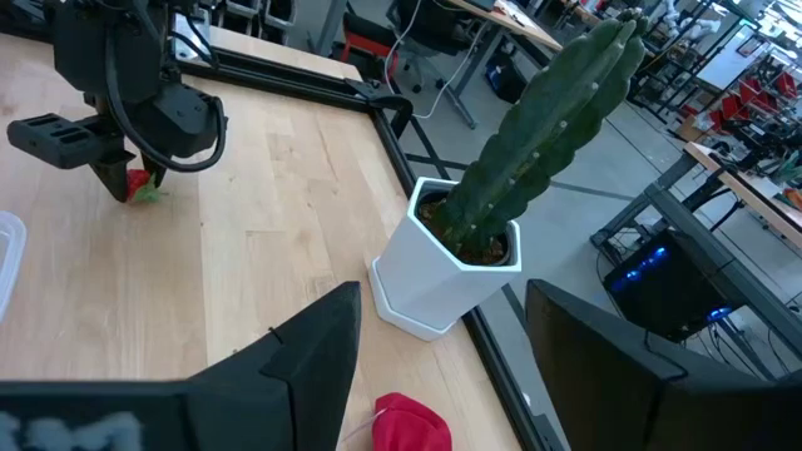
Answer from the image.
Input: Gust hitting the cactus on its outward-facing side: would it move left or right in the photo?
Output: left
Input: If something struck the cactus on its right as seen in the photo, would the cactus move toward the edge or the middle of the frame?
Output: the middle
